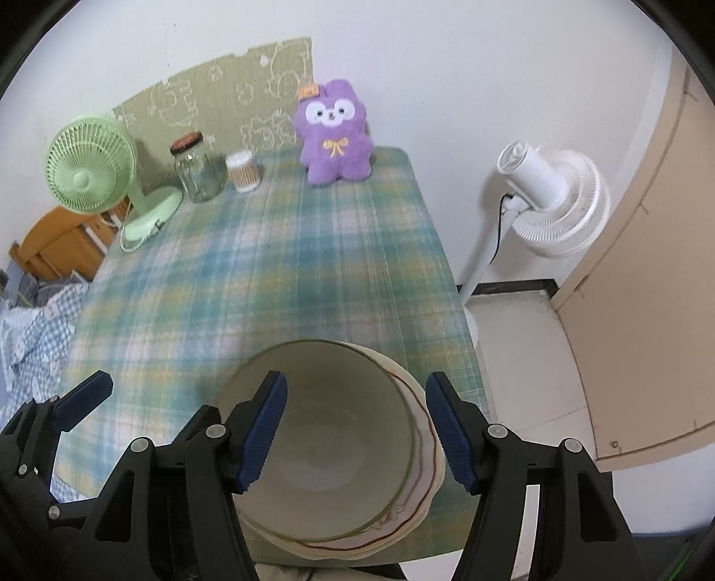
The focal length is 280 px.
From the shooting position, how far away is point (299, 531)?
0.111 metres

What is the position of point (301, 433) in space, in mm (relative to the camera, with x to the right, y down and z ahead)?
(-33, 79, 155)

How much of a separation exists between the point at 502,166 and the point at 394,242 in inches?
13.38

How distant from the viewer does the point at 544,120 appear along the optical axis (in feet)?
1.518

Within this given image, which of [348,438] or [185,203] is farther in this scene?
[185,203]

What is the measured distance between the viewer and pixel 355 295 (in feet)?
1.141

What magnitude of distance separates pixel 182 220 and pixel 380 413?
21.30 inches

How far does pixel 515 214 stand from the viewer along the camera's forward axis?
54.8cm

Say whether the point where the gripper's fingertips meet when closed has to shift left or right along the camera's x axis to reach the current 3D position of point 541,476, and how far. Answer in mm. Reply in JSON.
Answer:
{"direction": "right", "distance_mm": 55}

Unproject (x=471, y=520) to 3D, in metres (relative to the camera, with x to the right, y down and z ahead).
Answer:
(0.119, 0.220, 0.200)

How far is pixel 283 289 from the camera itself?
358 mm

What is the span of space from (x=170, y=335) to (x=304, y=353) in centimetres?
27.7

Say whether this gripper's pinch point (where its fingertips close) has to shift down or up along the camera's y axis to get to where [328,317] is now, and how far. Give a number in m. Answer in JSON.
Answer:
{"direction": "up", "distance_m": 0.023}

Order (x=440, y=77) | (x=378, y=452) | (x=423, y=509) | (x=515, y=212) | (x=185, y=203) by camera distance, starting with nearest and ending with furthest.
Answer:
(x=378, y=452) < (x=423, y=509) < (x=440, y=77) < (x=185, y=203) < (x=515, y=212)

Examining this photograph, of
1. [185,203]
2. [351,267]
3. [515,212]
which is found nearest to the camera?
[351,267]

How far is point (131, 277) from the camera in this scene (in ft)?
1.291

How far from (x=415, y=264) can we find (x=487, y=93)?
1.581 ft

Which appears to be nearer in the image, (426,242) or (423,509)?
(423,509)

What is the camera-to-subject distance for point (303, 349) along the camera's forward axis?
0.572 feet

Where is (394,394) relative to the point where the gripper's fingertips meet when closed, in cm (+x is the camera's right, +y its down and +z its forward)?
(2.1, 1.5, 2.3)

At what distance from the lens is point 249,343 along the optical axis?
12.51 inches

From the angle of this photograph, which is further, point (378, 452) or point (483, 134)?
point (483, 134)

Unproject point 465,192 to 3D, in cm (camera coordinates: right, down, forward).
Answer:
(31.1, -32.0, 69.0)

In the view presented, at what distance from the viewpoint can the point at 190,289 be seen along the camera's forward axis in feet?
1.204

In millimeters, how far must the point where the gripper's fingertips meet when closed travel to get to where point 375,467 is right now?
53

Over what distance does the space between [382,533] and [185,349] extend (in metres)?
0.317
